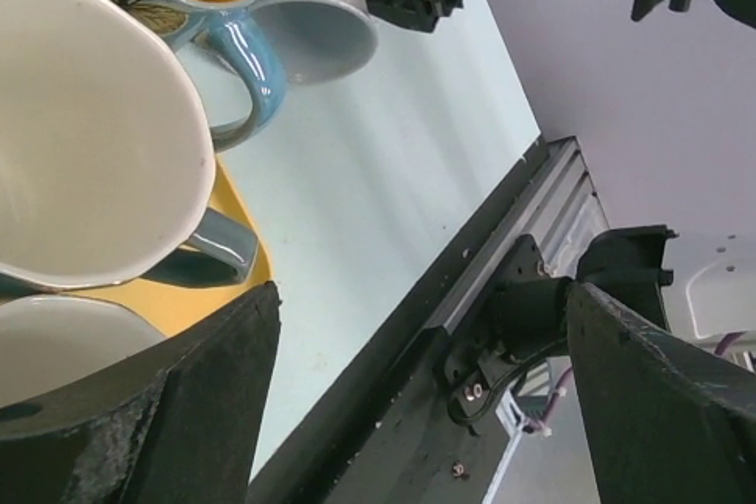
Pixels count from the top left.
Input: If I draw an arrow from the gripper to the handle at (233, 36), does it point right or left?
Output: left
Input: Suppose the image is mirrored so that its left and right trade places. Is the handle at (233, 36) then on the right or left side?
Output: right
